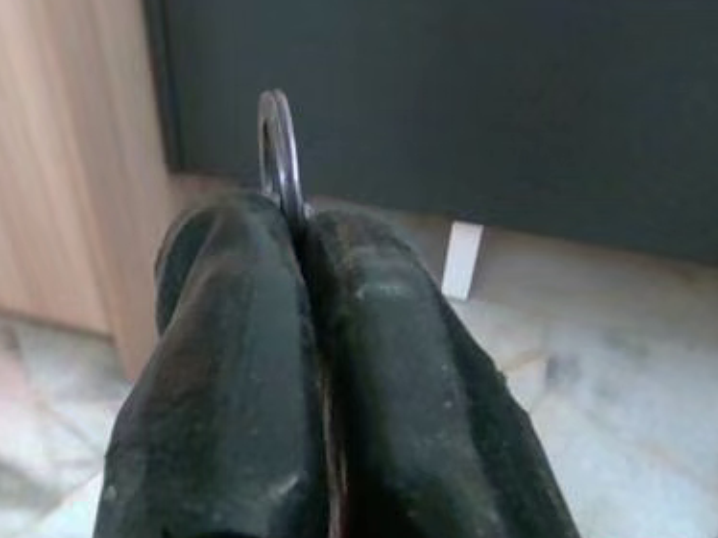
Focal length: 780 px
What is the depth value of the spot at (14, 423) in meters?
0.92 meters

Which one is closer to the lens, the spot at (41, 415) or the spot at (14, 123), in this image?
the spot at (14, 123)

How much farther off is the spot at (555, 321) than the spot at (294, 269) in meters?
1.03 meters

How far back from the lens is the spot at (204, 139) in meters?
0.90 meters

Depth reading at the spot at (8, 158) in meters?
0.75 meters

